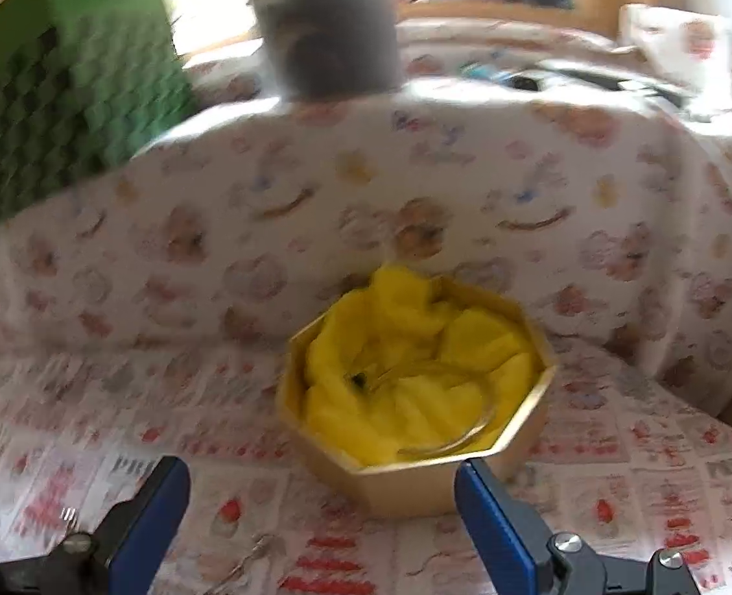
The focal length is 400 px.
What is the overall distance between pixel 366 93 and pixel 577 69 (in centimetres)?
12.7

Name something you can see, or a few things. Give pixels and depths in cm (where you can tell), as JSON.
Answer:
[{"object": "chain", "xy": [223, 592]}, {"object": "box", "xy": [417, 488], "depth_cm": 13.1}, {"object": "thin bangle", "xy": [460, 441]}]

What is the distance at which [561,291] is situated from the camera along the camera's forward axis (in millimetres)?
218

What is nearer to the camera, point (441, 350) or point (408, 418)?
point (408, 418)

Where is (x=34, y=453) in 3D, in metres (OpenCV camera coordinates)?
(-0.223, 0.098, 0.183)

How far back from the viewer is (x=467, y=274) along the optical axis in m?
0.219

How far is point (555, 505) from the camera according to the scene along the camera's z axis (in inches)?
5.52

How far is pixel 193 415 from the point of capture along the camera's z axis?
0.681ft

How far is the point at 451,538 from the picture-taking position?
0.135 metres

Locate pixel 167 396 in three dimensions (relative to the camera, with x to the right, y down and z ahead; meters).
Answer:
(-0.125, 0.060, 0.223)

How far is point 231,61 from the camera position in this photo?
0.248 metres

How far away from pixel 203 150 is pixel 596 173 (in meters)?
0.199

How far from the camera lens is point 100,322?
0.258 m

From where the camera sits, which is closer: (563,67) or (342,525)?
(342,525)

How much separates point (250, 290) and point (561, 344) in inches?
7.76

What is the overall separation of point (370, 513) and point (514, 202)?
0.158 meters

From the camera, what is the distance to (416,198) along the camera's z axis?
0.193 meters

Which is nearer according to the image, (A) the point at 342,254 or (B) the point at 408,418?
(B) the point at 408,418
